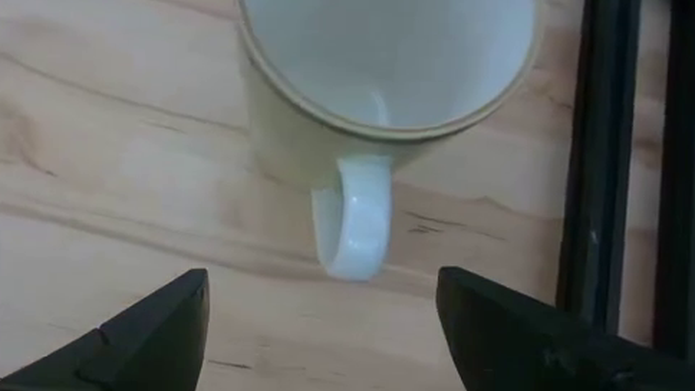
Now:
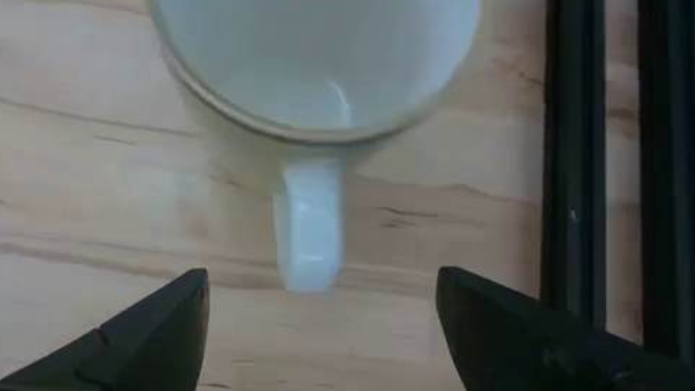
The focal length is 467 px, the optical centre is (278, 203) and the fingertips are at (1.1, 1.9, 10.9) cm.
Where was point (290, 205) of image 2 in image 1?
[343, 196]
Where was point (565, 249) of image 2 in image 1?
[582, 268]
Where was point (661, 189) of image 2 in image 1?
[679, 218]
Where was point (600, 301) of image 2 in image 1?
[614, 320]
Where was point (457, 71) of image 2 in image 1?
[509, 85]
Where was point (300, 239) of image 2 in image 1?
[349, 228]
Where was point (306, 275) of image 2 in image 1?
[350, 262]
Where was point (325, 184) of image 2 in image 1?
[376, 180]
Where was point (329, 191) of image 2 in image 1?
[380, 187]
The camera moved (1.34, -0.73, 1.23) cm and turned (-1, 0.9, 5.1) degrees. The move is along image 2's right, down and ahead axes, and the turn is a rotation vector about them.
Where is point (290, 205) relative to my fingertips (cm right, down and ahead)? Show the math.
In image 1: (343, 196)
Lens distortion: small
Without the rotation = (343, 196) rotated by (1, -0.9, -5.1) degrees = (334, 182)
Parallax in x = 334 - 290 = 44 px
Pixels from centre = 334 - 278 = 56 px
Depth = (focal length · move right - pixels from centre · move ahead) / parallax = (467 · 1.34 - 56 · 1.23) / 44 = (625.78 - 68.88) / 44 = 556.9 / 44 = 12.7 cm
Right of the camera = (x - centre x) · depth / focal length = (290 - 278) · 12.7 / 467 = 0.3 cm
Down from the camera = (y - centre y) · depth / focal length = (205 - 203) · 12.7 / 467 = 0.1 cm
From the fingertips = (right, down, depth) - fingertips = (0.3, 0.1, 12.7) - (1.1, 1.9, 10.9) = (-0.8, -1.8, 1.8) cm
Between the fingers? no
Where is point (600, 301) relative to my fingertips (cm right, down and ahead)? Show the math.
In image 1: (614, 320)
Lens distortion: small
Without the rotation = (614, 320) rotated by (1, -0.9, -5.1) degrees = (610, 281)
Parallax in y = 281 - 301 = -20 px
Pixels from centre = 281 - 203 = 78 px
Depth = (focal length · move down - pixels from centre · move ahead) / parallax = (467 · (-0.73) - 78 · 1.23) / (-20) = (-340.91 - 95.94) / (-20) = -436.85 / (-20) = 21.8 cm
Right of the camera ≈ 15.2 cm
Down from the camera ≈ 4.6 cm
From the fingertips = (right, down, depth) - fingertips = (15.2, 4.6, 21.8) - (1.1, 1.9, 10.9) = (14.1, 2.7, 10.9) cm
Between the fingers? no
